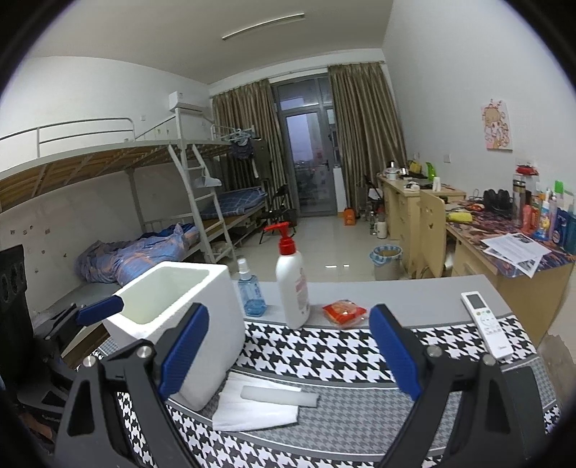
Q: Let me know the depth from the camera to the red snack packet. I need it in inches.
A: Approximately 15 inches.
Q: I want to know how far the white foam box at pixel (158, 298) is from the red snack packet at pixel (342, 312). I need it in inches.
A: Somewhere around 14 inches.
